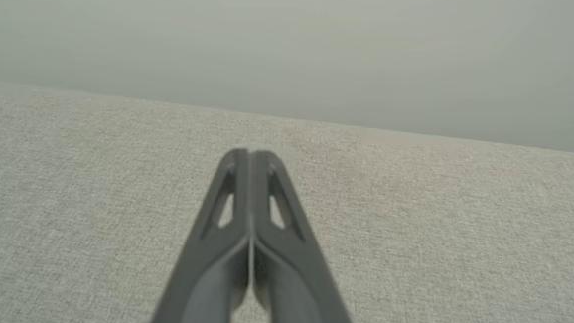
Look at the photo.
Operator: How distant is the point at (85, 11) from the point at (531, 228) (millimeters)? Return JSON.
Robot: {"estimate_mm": 539}
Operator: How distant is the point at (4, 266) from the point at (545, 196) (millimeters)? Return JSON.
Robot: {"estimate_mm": 354}
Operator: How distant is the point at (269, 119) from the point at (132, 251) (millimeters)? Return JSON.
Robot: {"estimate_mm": 188}
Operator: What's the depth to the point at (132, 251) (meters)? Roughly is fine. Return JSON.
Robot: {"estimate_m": 0.27}
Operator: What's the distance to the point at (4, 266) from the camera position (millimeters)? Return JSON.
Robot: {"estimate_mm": 253}
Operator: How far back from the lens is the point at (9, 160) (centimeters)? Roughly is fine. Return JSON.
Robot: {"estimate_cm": 33}
